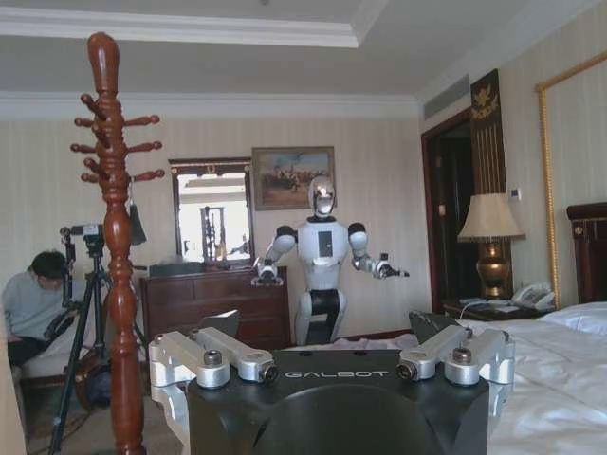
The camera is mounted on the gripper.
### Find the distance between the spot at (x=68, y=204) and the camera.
325.3 cm.

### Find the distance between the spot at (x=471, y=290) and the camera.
372.5 cm.

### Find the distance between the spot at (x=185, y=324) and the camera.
295.7 cm.

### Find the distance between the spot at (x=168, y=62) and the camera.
281.0 cm.

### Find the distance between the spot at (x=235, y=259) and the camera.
347.5 cm.

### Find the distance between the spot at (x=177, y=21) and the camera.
247.7 cm.

